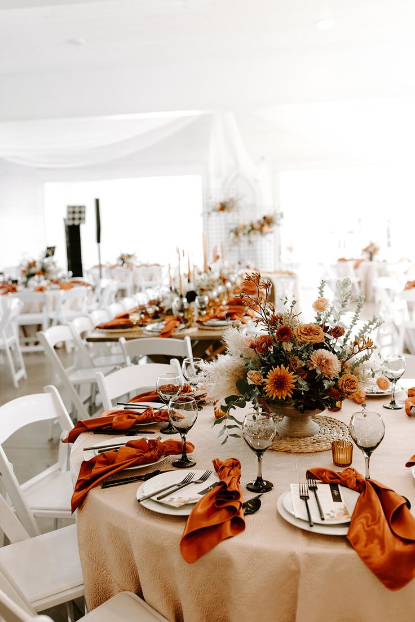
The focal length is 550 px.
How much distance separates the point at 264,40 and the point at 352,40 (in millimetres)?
932

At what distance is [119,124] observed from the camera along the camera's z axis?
8.25m

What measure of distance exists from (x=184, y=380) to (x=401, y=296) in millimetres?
3872

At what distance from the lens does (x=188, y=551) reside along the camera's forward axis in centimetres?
132

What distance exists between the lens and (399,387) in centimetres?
247

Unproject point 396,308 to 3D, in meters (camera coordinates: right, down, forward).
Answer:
(2.22, -0.03, 6.45)

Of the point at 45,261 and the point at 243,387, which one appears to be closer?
the point at 243,387

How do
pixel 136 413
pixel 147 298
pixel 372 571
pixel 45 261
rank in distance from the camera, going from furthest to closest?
pixel 45 261
pixel 147 298
pixel 136 413
pixel 372 571

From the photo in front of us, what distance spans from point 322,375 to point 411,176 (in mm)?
12230

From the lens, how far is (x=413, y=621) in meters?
1.30

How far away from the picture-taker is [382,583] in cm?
126

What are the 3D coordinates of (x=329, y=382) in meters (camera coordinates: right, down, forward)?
(0.39, 0.23, 1.77)

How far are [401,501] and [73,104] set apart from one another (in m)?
6.45

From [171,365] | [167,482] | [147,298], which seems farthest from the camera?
[147,298]

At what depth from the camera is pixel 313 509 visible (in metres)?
1.42

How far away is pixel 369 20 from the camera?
17.1 feet

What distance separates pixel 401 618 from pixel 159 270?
1012cm

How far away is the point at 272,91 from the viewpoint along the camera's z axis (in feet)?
20.8

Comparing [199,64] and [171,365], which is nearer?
[171,365]

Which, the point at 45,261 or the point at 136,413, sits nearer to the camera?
the point at 136,413

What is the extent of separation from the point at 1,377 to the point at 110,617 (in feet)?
17.2

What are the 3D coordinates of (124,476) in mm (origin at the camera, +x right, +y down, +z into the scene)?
(-260, 518, 1718)

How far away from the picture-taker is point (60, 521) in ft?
8.46
